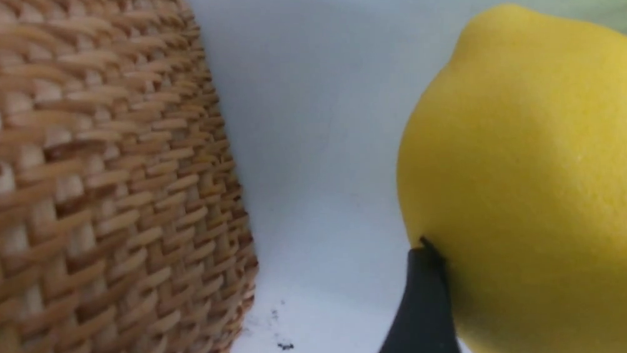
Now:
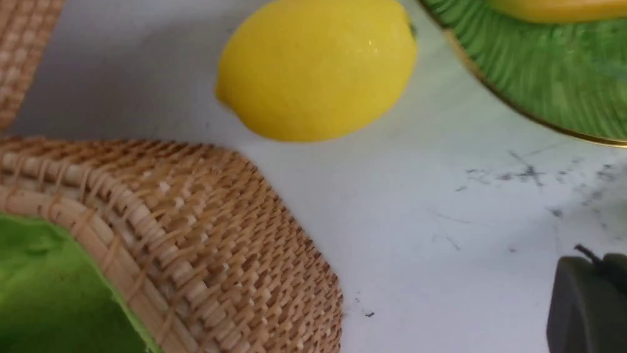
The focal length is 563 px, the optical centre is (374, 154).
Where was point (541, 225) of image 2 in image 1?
out of view
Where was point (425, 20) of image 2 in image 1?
out of view
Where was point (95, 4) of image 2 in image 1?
out of view
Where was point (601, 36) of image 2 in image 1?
out of view
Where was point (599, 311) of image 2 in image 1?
on the gripper
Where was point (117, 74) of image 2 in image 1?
out of view
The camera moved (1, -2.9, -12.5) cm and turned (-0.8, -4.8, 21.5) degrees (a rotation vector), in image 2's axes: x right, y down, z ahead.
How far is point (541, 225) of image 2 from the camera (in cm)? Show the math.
Match in image 1: out of view, so can't triangulate
Depth ≈ 26.8 cm
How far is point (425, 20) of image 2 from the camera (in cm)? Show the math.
Match in image 1: out of view, so can't triangulate
Depth ≈ 27.1 cm
